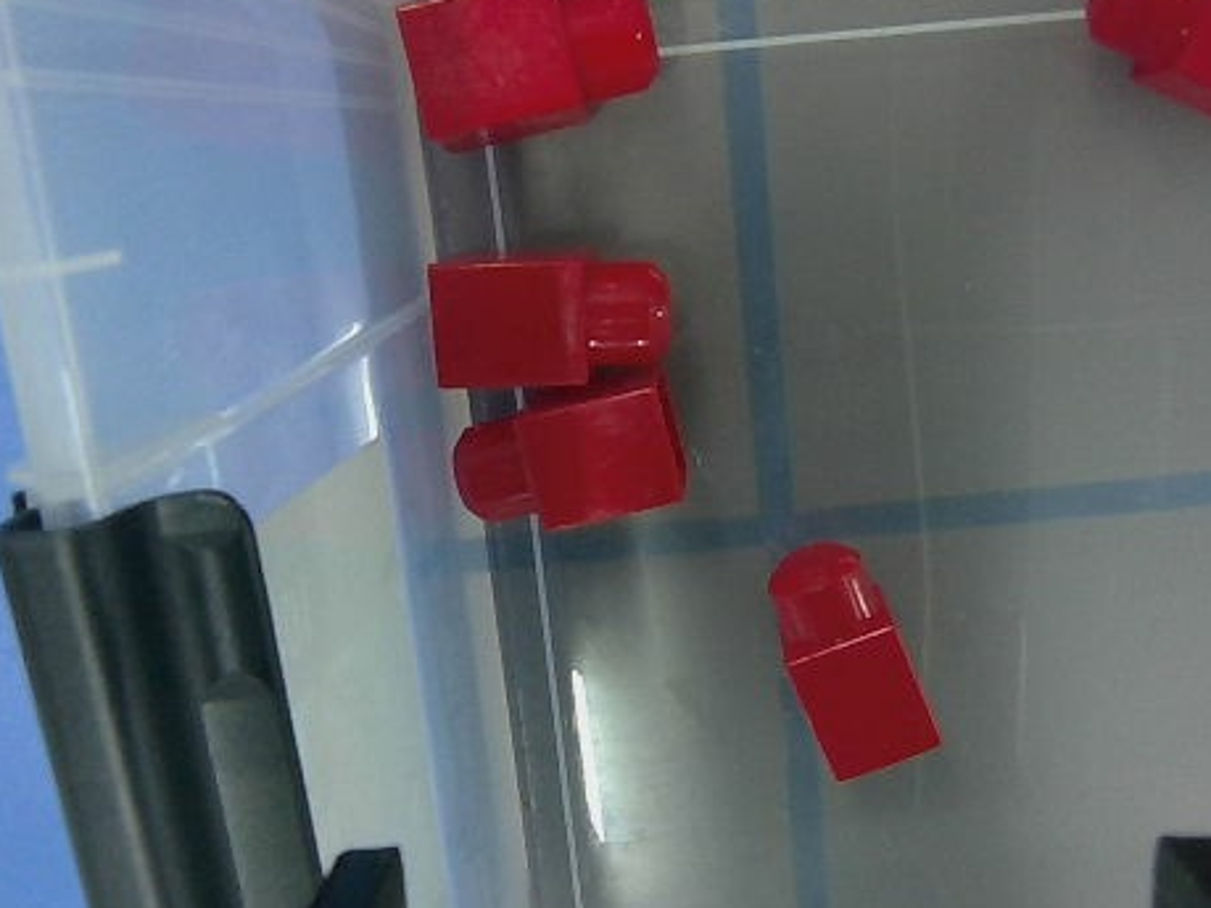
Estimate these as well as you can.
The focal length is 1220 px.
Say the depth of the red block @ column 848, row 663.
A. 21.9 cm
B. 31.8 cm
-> B.
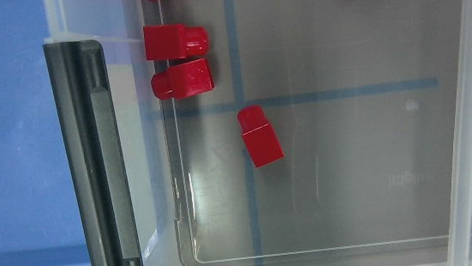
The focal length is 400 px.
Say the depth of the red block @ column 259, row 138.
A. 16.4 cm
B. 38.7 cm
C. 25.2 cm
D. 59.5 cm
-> B.
